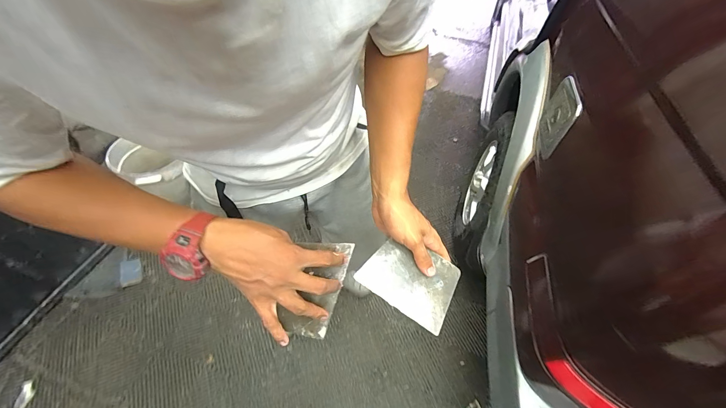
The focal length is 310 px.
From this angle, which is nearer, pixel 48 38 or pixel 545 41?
pixel 48 38

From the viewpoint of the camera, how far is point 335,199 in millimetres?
655

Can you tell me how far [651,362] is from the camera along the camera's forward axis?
708 mm

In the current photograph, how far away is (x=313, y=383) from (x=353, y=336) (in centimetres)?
21.8

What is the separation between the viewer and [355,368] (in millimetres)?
1157

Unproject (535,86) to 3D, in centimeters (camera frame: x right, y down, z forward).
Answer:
(46.9, -31.9, 82.9)

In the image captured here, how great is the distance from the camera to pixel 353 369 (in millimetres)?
1154

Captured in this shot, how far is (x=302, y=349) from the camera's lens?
3.861ft

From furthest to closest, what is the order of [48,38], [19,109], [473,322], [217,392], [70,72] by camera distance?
[473,322]
[217,392]
[19,109]
[70,72]
[48,38]

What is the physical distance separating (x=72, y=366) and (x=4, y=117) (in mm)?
1304

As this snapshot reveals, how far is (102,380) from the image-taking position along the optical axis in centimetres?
108.1

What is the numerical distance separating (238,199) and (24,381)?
1200 millimetres

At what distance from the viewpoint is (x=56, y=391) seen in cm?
104.0

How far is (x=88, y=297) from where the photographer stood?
1.218 meters

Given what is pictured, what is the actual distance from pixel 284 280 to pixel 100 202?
0.214 metres

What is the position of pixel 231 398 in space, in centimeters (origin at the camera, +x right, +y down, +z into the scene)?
(-46.2, 68.3, 107.2)

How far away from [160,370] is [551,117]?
146.9 centimetres

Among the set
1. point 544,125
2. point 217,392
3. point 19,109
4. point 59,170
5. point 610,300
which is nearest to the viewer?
point 19,109

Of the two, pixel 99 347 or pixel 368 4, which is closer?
pixel 368 4

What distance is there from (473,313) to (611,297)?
54.2 cm

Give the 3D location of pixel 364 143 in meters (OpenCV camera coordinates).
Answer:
(0.003, -0.126, 0.639)

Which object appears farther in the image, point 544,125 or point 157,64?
point 544,125

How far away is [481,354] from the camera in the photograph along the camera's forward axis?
1.195 metres
